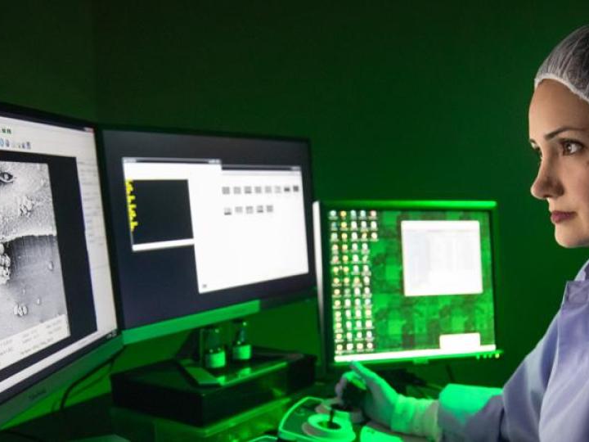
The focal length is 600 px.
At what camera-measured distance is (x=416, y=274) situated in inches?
54.2

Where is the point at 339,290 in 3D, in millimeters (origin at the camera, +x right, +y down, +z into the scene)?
(100, 156, 1350)

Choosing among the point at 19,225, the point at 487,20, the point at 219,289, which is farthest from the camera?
the point at 487,20

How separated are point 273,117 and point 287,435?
88 centimetres

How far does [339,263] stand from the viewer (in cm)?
135

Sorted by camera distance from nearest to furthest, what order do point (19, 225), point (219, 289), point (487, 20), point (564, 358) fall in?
point (19, 225) → point (564, 358) → point (219, 289) → point (487, 20)

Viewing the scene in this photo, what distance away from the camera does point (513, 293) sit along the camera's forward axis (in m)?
1.59

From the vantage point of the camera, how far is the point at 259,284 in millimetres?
1327

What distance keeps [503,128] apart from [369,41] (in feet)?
1.35

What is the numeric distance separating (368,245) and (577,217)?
0.50 metres

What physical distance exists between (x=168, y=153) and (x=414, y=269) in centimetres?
61

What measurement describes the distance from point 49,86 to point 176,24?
1.27 ft

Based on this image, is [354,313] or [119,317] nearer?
[119,317]

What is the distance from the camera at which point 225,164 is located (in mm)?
1262

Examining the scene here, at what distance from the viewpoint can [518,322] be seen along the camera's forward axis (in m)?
1.60

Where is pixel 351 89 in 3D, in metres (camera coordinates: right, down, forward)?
(0.15, -0.35, 1.62)

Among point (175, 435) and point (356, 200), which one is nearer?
point (175, 435)

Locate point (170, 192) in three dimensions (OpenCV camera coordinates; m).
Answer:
(-0.24, -0.06, 1.17)

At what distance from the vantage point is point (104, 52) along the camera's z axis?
5.51ft

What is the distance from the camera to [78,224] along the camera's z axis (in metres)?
0.98

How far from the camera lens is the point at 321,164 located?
5.43 ft

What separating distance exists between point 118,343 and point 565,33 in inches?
48.7
